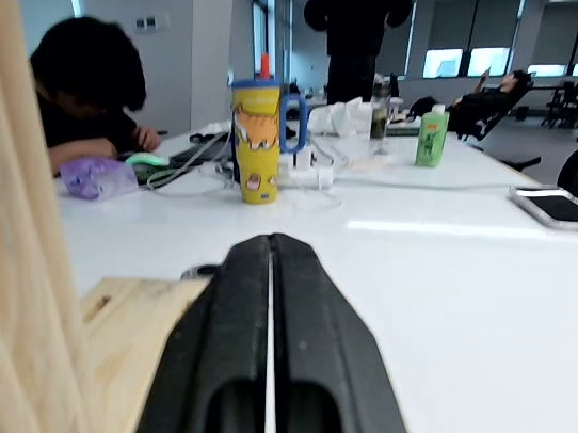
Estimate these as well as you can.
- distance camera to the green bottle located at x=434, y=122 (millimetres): 761
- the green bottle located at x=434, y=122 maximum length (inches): 5.5
